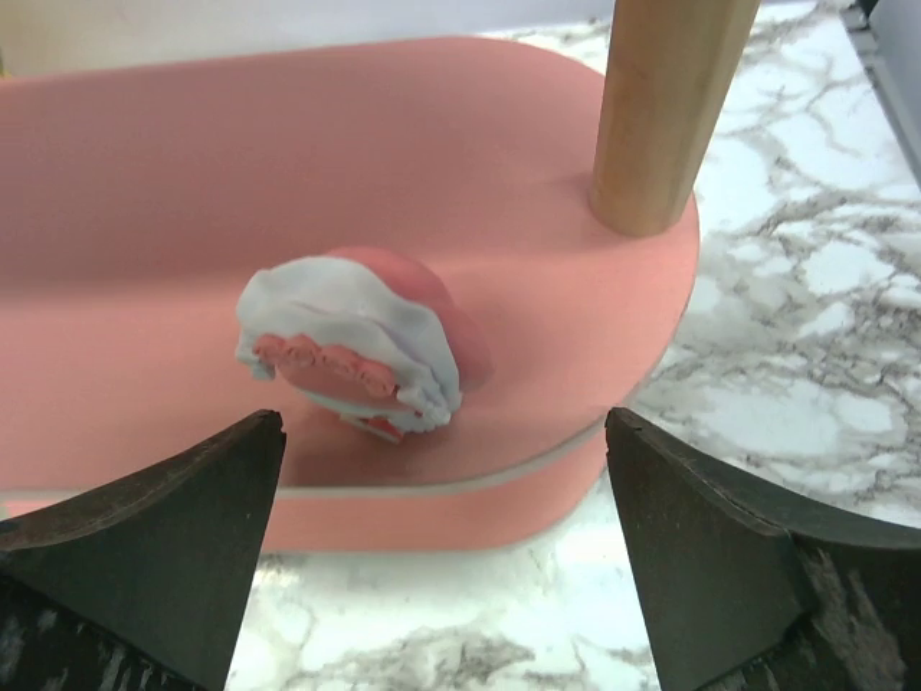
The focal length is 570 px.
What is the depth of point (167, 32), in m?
0.513
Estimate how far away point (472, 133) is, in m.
0.202
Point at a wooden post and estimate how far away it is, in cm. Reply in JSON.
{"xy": [668, 110], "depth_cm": 13.5}
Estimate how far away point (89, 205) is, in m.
0.207
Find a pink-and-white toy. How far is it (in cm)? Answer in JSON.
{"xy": [360, 351], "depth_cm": 11.0}
